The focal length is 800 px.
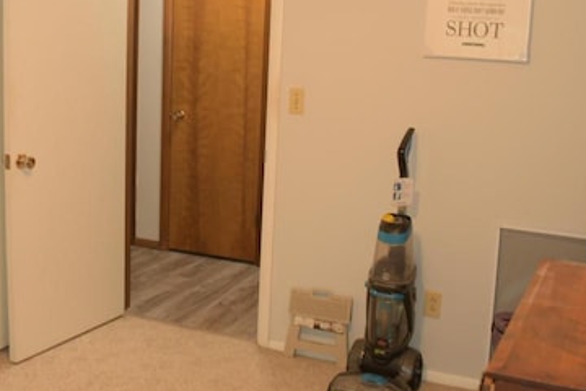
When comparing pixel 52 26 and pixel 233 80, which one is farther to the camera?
pixel 233 80

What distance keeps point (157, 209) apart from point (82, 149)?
1738 millimetres

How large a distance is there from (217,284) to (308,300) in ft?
3.82

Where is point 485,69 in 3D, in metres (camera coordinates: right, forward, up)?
(0.77, 3.28, 0.51)

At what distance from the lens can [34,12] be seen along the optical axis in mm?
3216

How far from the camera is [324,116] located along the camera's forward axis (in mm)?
3542

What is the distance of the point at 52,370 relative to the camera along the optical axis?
337 cm

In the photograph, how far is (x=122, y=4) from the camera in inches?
147

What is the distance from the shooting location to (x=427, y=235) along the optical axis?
3487mm

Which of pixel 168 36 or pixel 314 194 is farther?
pixel 168 36

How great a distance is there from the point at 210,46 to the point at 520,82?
226 centimetres

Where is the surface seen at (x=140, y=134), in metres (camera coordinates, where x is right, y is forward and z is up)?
(-1.02, 5.26, 0.41)

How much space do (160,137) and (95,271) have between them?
1.57m

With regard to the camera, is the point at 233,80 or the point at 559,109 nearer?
the point at 559,109

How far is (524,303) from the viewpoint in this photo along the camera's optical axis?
1.45m

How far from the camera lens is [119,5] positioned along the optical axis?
3718 mm

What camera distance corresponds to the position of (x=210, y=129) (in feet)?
16.6

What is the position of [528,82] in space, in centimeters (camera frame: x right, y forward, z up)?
(92, 324, 45)

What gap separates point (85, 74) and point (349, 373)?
175 cm

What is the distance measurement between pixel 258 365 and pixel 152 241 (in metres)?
2.00

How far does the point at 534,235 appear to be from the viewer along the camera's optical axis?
3334 mm
